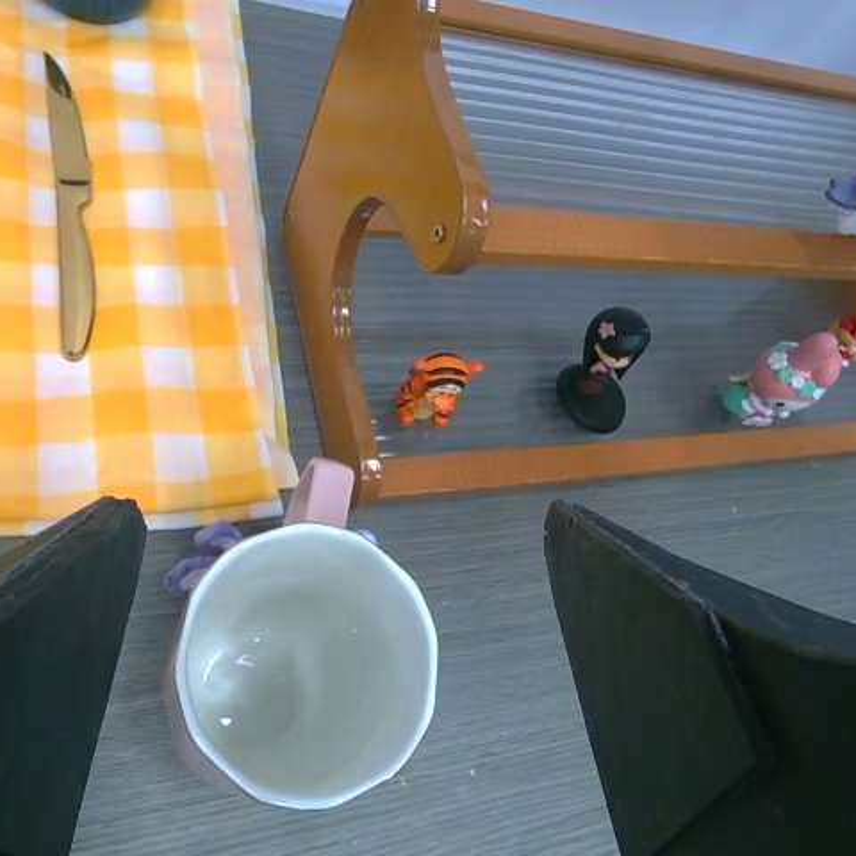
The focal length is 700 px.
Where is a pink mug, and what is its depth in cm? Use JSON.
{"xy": [298, 678], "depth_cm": 30.3}
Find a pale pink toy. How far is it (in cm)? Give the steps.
Pixel: (790, 378)
Edge pixels: (737, 414), (837, 343)
Apparent size = √((837 − 737)² + (414 − 343)²) = 123 px
Physical size ≈ 7.2 cm
Distance from the camera = focal length × physical size ÷ apparent size = 700 × 7.2 ÷ 123 = 41.0 cm
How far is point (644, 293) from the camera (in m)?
0.496
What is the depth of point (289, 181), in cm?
44.3
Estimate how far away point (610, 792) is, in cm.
11.4
